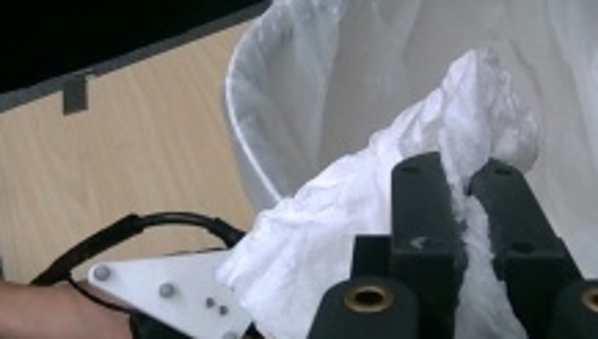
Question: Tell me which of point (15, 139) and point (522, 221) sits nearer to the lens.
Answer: point (522, 221)

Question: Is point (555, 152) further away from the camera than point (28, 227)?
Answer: no

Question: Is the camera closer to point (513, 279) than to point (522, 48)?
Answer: yes

